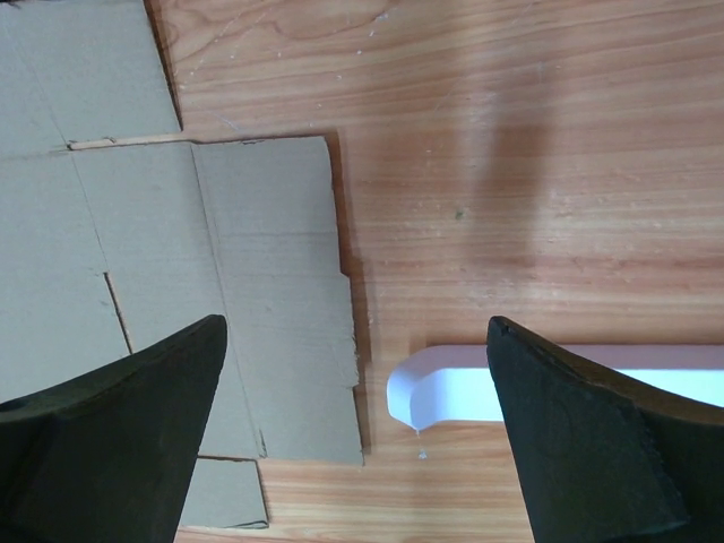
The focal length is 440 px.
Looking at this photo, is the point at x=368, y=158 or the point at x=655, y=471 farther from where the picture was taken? The point at x=368, y=158.
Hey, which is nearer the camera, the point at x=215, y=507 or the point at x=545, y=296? The point at x=545, y=296.
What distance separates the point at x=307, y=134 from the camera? 18.2 centimeters.
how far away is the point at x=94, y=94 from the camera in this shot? 18.8 centimeters.
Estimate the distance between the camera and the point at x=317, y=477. 25.8 centimeters.
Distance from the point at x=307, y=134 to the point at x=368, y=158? 2.7 centimeters.
